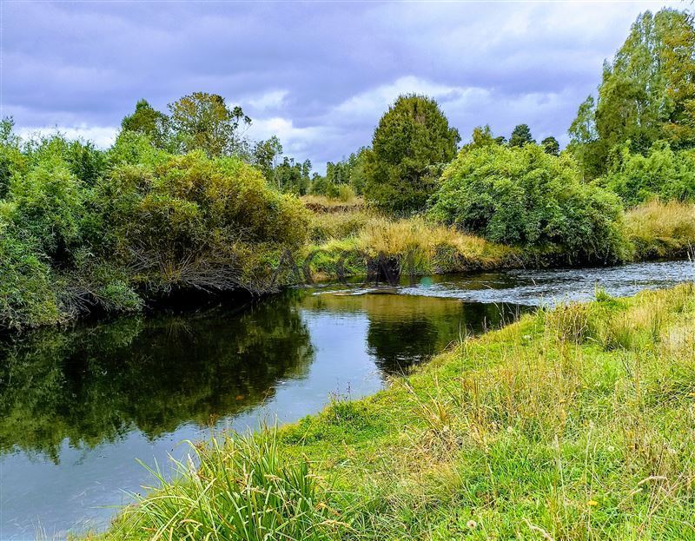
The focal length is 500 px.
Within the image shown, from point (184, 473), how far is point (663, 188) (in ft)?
105

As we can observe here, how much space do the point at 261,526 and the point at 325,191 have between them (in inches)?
1385

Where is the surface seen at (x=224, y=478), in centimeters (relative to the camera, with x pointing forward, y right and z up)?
(304, -74, -126)

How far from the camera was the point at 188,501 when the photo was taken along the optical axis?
2846 mm

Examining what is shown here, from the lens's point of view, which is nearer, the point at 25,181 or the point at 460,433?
the point at 460,433

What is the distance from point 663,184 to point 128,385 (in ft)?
101

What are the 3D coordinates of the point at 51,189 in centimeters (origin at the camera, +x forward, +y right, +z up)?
(1183, -694, 190)

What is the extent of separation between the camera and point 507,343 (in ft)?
24.2

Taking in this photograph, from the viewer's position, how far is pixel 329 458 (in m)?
4.43

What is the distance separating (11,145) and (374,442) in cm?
1316

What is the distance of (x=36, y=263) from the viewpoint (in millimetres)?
11031

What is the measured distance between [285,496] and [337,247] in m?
18.4

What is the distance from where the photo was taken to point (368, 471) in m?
3.77

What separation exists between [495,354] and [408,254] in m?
13.3

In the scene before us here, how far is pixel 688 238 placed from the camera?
907 inches

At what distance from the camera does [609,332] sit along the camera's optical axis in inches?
275

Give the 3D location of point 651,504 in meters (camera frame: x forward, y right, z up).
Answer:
(2.61, 1.58, -1.22)

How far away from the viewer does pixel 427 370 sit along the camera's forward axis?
7180 mm

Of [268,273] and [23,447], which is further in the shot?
[268,273]

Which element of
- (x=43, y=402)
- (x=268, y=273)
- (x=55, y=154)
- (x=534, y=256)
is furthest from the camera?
(x=534, y=256)

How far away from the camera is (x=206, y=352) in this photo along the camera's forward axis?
960 cm

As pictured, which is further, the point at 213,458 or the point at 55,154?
the point at 55,154

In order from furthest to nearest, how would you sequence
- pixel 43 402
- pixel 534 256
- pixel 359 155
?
pixel 359 155, pixel 534 256, pixel 43 402
